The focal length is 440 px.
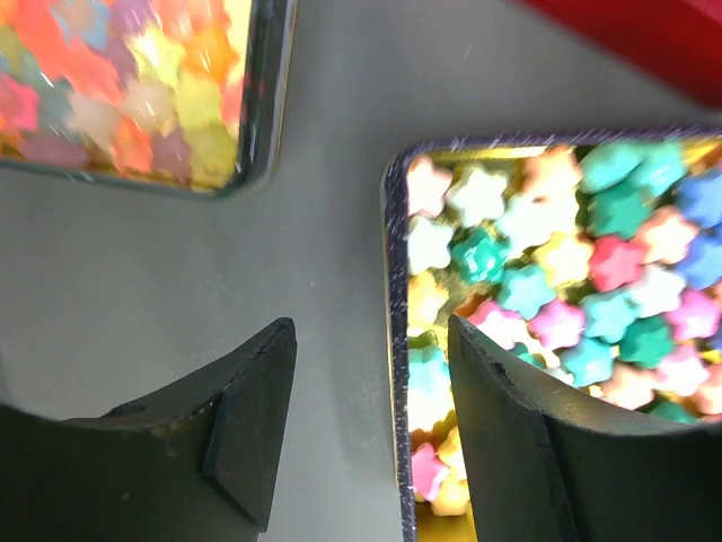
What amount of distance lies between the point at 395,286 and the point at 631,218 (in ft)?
0.354

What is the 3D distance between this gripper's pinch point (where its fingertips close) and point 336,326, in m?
0.059

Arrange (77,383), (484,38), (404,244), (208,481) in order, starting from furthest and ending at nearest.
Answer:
(77,383) → (484,38) → (404,244) → (208,481)

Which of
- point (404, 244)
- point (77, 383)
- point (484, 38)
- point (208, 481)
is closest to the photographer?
point (208, 481)

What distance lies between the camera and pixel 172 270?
19.8 cm

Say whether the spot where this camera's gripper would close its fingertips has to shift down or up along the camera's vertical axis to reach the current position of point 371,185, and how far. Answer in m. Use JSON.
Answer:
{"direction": "up", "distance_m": 0.057}

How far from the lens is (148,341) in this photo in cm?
20.4

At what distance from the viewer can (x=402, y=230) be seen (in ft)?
0.530

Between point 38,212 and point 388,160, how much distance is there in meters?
0.155

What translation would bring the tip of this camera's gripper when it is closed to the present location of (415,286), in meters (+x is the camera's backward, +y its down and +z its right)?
(-0.047, -0.013, 0.021)

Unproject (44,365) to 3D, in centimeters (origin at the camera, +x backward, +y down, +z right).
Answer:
(-20.5, 4.4, -15.1)

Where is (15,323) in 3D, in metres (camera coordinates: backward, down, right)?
(-0.200, 0.024, -0.161)

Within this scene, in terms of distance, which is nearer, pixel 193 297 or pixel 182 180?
pixel 182 180

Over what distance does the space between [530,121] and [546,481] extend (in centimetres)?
16.5

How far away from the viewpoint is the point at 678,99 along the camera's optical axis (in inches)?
7.49

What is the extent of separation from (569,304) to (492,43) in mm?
118

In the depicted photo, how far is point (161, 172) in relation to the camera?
7.03 inches

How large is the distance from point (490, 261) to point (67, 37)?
18.7 cm

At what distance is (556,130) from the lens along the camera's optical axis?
19.1 cm

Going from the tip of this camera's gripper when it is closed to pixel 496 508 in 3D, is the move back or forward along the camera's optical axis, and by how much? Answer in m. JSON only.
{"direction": "back", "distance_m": 0.059}

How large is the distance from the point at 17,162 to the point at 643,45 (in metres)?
0.256

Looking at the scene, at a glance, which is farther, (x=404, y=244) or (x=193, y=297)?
(x=193, y=297)

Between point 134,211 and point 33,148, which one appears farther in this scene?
point 134,211

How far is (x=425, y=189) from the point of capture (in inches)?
7.18

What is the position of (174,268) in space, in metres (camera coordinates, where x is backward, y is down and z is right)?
(-0.198, -0.002, -0.087)

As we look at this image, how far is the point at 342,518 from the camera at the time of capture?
0.746 ft

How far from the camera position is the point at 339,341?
0.208 meters
